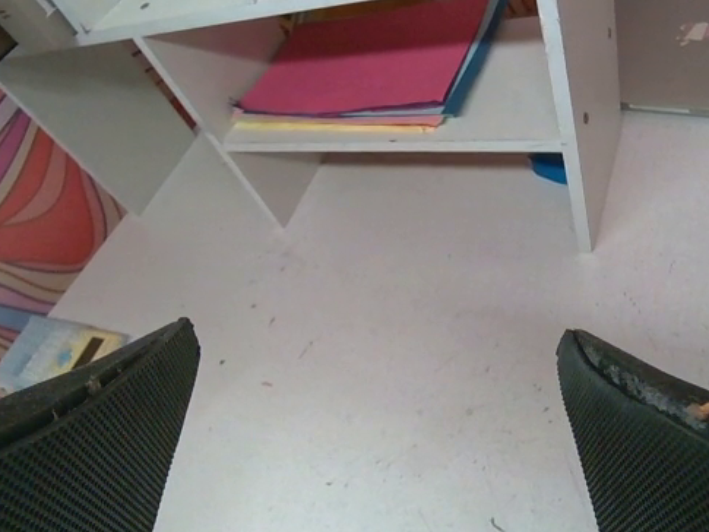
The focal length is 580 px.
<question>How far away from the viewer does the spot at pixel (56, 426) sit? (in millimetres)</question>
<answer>89 millimetres</answer>
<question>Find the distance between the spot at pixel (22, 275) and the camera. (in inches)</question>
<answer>29.2 inches</answer>
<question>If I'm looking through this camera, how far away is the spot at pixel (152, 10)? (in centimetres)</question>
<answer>45.6 centimetres</answer>
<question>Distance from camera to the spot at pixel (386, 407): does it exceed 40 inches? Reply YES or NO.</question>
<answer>NO</answer>
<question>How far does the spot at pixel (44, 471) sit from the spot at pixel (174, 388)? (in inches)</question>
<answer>2.0 inches</answer>
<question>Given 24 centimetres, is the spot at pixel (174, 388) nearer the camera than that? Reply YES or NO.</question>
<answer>YES</answer>
